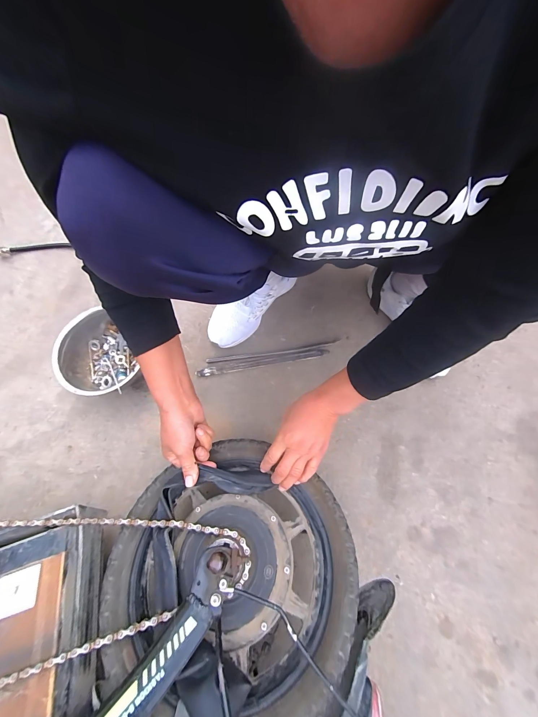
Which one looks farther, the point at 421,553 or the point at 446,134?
the point at 421,553

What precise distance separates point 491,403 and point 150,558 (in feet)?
2.185

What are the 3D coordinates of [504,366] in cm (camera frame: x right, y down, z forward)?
(50.3, 1.7, 58.0)

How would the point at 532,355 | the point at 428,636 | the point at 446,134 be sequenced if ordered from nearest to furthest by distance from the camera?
the point at 446,134 → the point at 428,636 → the point at 532,355

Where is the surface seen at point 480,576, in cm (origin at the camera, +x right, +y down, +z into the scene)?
(35.9, 36.9, 46.0)

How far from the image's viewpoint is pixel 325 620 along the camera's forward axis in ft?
1.086

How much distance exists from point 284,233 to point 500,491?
0.606 meters

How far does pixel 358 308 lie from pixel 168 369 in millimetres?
444

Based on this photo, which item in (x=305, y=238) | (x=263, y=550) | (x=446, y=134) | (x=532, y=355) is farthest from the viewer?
(x=532, y=355)

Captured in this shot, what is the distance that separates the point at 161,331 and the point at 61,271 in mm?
509

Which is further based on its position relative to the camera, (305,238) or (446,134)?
(305,238)

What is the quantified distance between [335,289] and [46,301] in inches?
28.09

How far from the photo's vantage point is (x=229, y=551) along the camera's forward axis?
1.096 feet

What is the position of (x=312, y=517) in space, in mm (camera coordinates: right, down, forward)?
(63, 233, 396)

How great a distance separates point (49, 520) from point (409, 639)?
1.961 ft

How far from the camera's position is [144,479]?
524 mm

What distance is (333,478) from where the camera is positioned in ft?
1.725

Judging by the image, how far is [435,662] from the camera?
43.5 centimetres

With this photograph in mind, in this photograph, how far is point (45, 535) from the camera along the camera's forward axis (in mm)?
380

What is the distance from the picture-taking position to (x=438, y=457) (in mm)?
521

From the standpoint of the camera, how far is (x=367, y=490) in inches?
20.21

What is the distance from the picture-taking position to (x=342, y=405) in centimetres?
37.8

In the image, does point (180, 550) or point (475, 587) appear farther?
point (475, 587)
